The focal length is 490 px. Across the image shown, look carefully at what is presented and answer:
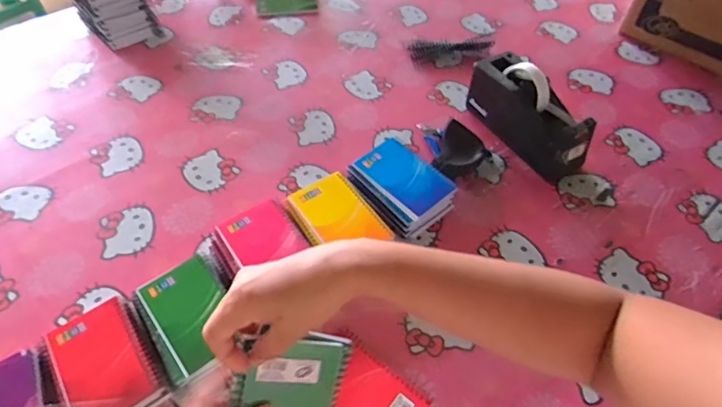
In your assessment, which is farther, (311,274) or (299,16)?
(299,16)

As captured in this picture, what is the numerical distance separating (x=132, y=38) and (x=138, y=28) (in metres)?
0.023

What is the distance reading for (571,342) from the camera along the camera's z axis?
369 mm

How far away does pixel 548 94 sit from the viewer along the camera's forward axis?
70.5cm

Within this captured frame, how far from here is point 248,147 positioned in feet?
2.509

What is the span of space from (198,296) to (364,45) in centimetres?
58.7

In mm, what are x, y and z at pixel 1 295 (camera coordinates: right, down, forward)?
(-440, 112, 596)

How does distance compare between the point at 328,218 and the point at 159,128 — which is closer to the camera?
the point at 328,218

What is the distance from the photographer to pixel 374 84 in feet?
2.833

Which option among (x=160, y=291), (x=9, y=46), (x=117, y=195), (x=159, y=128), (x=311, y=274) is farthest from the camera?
(x=9, y=46)

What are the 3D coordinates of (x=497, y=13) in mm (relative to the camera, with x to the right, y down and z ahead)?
(289, -402, 1021)

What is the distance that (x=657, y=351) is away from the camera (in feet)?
1.018

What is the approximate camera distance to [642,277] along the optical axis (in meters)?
0.637

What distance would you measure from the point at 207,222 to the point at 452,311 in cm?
42.3

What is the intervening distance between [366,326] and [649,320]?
1.017 feet

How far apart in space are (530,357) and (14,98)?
0.910 metres

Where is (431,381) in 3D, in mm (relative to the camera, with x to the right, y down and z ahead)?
(78, 197, 549)

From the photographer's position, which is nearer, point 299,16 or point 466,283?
point 466,283

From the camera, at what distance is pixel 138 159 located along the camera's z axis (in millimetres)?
741

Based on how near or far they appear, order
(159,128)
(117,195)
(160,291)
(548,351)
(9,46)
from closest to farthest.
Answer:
(548,351)
(160,291)
(117,195)
(159,128)
(9,46)

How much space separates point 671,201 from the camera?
0.712 meters

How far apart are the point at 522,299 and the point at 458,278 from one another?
51 millimetres

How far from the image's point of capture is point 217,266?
593 millimetres
